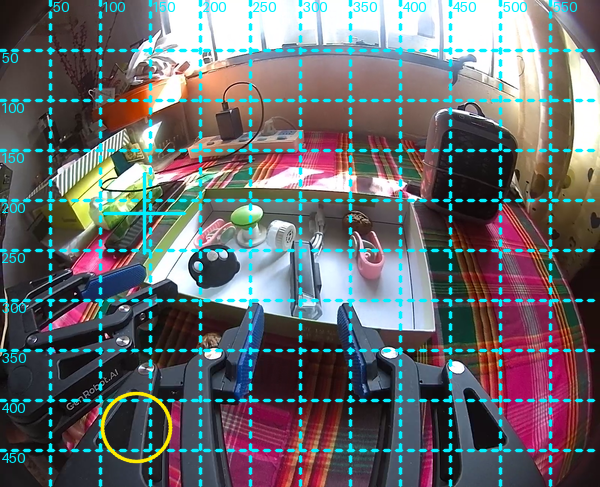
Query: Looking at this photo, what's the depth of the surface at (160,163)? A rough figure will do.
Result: ~19 inches.
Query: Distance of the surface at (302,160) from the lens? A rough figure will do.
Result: ~15 inches.
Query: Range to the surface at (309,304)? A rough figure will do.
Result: ~6 inches.
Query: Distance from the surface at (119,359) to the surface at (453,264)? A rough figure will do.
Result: ~11 inches.
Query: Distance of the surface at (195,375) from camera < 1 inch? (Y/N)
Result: N.
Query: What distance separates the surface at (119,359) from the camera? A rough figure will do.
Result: ~3 inches.
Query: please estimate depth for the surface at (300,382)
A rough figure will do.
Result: ~6 inches.
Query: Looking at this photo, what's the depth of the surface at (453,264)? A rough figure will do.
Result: ~8 inches.
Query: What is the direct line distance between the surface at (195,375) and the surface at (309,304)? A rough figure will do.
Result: ~4 inches.
